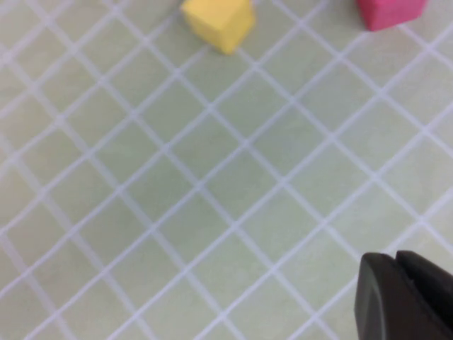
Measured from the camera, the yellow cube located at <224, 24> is 0.306 meters away.
